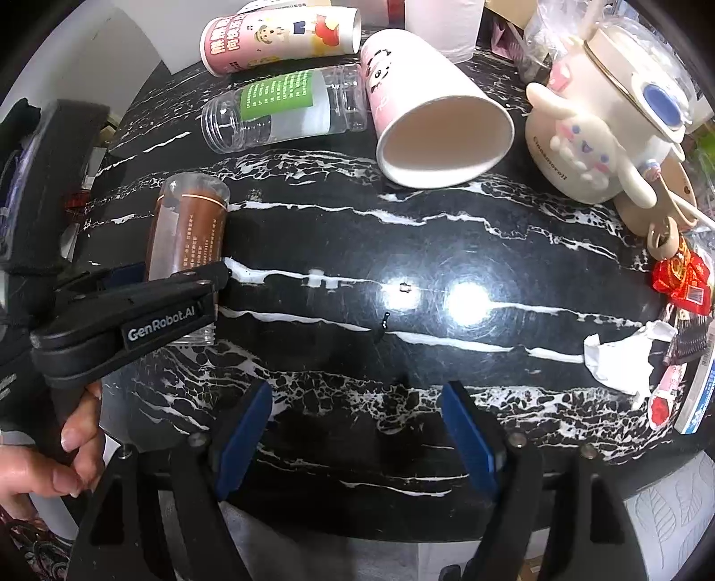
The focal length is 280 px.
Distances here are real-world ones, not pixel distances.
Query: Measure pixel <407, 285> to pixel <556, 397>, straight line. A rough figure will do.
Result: 15 centimetres
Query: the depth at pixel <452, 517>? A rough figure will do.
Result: 17 centimetres
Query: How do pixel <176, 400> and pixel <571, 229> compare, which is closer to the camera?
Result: pixel <571, 229>
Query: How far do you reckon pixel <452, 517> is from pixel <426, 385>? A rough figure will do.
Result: 12 centimetres
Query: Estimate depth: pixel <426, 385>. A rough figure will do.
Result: 18 centimetres
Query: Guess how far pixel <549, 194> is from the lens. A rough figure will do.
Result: 17 centimetres
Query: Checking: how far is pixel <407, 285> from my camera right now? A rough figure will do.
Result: 18 centimetres
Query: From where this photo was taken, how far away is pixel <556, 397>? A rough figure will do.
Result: 16 centimetres
